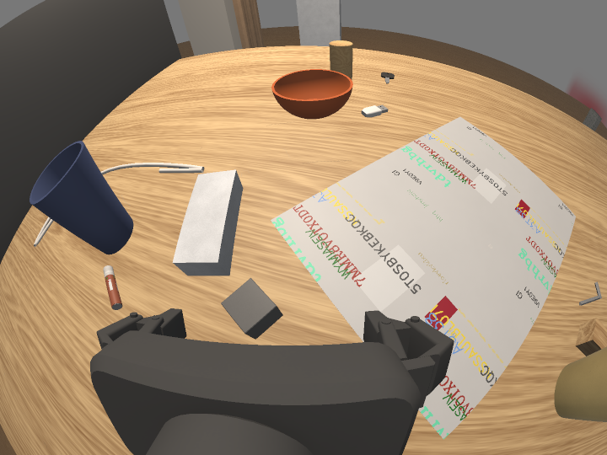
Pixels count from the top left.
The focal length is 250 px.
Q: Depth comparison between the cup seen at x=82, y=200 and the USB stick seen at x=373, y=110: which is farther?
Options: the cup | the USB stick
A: the USB stick
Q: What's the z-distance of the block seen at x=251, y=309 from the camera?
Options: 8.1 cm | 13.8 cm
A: 13.8 cm
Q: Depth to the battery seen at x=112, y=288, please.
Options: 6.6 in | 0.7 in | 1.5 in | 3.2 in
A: 6.6 in
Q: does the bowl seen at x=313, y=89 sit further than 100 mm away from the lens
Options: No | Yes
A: Yes
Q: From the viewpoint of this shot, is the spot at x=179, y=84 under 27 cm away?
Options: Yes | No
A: No
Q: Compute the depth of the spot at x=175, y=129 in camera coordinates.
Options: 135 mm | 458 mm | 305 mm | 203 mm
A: 305 mm
